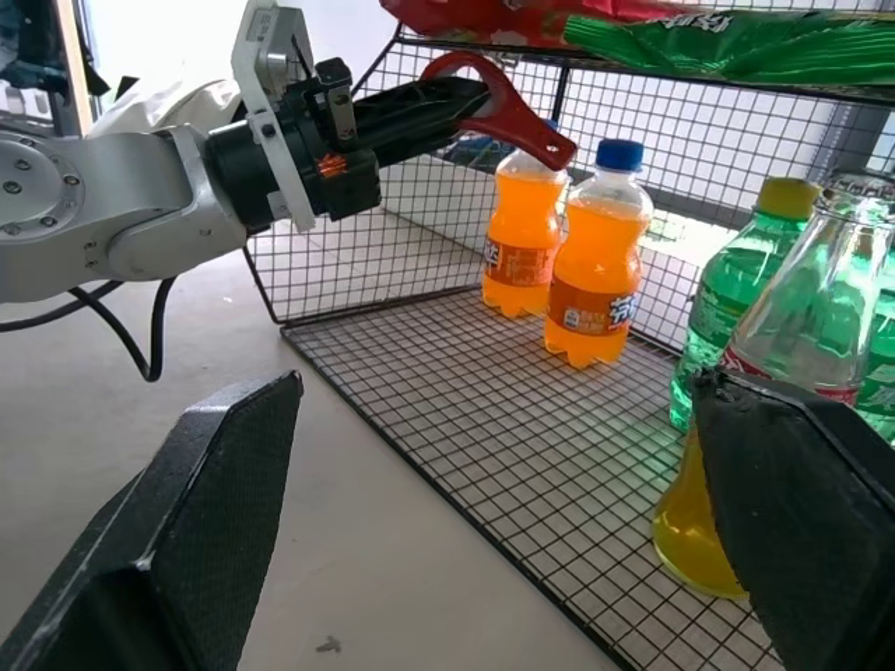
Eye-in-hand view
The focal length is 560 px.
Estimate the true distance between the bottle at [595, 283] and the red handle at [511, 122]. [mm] 140 mm
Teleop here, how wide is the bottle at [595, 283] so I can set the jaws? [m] 0.054 m
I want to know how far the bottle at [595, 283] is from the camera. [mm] 384 mm
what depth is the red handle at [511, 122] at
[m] 0.289 m
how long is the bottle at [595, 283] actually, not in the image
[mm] 164 mm
